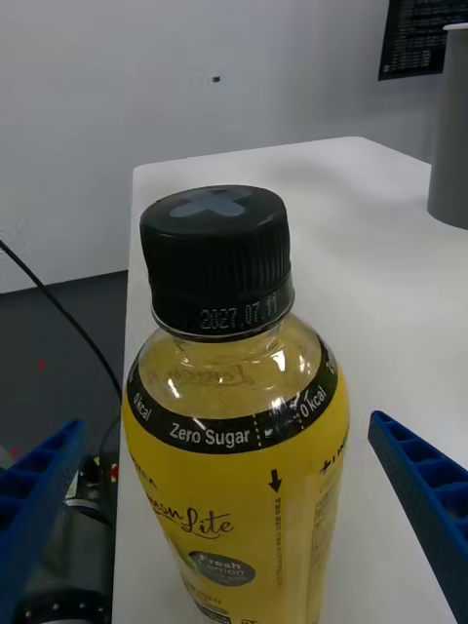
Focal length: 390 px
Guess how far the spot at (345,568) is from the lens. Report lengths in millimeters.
200
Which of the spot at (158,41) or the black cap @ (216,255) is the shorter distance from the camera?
black cap @ (216,255)
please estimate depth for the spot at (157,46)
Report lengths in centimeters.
151.9
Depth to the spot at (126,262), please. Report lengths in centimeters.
199.0
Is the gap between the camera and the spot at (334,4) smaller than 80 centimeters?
no
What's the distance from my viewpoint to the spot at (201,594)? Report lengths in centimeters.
12.3
